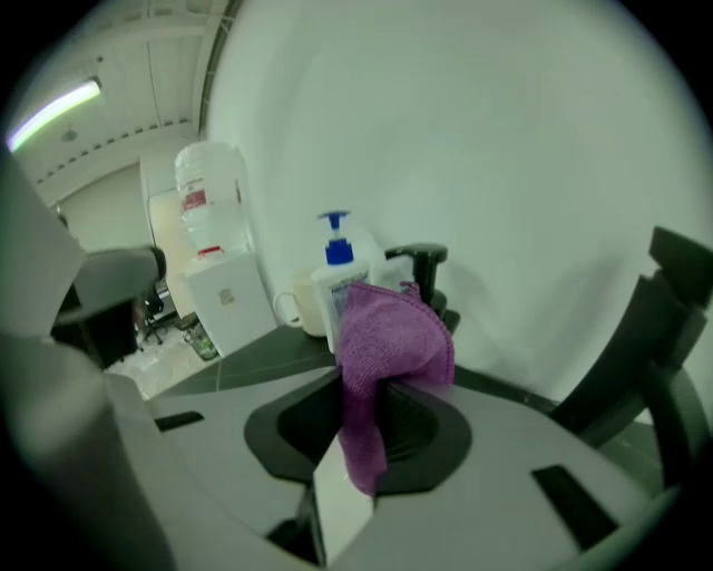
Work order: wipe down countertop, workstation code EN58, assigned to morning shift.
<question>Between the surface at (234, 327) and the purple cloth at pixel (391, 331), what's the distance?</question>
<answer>80.2 cm</answer>
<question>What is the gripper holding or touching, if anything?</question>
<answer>The gripper is holding a purple cloth.</answer>
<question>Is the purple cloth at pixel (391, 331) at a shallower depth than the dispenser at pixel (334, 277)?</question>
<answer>Yes</answer>
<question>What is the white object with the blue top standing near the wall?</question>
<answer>It is a pump bottle.</answer>
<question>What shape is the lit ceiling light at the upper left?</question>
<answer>A long, thin strip</answer>
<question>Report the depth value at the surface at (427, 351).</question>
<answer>8.8 cm</answer>
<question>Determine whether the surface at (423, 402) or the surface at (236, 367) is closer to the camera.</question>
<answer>The surface at (423, 402)</answer>
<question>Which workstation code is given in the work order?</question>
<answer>The workstation code is EN58.</answer>
